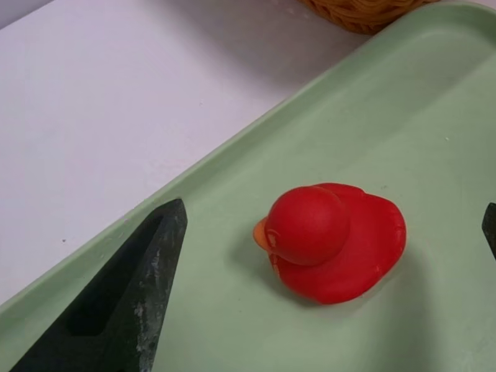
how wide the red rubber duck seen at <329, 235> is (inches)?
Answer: Close to 2 inches.
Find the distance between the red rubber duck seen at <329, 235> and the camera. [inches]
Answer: That's 5 inches.
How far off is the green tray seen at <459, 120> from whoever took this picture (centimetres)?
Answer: Its depth is about 19 centimetres.
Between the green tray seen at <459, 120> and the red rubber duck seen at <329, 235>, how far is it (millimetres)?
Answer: The distance is about 102 millimetres.
